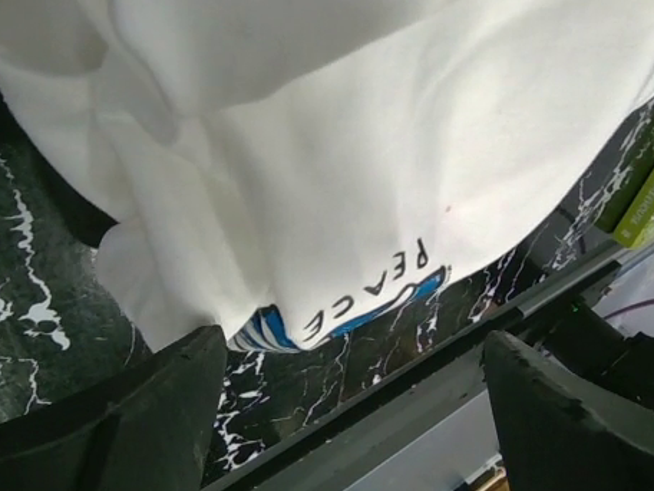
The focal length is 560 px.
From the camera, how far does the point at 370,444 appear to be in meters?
0.470

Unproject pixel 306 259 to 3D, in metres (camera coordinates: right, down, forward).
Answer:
(-0.005, 0.003, 0.136)

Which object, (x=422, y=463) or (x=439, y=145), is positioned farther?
(x=422, y=463)

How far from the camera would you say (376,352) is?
368mm

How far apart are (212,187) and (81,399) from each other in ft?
0.173

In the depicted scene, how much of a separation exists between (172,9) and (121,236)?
87mm

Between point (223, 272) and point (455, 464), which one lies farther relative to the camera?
point (455, 464)

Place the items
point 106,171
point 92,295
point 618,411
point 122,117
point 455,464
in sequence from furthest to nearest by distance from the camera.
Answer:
point 455,464 > point 92,295 > point 106,171 > point 122,117 > point 618,411

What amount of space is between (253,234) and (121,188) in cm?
3.5

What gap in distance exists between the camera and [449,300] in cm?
38.7

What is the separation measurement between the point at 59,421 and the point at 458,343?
40.4cm

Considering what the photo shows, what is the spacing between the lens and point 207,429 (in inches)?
5.31

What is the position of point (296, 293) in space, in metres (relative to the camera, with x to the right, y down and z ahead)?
(-0.007, 0.012, 0.138)

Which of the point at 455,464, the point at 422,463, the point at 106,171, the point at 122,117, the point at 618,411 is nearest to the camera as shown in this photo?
the point at 618,411

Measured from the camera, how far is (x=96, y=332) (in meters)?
0.206

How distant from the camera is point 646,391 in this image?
0.472 metres

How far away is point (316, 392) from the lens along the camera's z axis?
35.1cm

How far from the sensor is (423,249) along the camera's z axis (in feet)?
0.542

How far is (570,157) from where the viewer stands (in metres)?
0.163

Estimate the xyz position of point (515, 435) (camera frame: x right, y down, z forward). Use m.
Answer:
(0.040, 0.041, 0.116)

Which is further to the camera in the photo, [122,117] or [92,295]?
[92,295]

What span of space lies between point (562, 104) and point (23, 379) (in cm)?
19.6

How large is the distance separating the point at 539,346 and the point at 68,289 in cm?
48.4
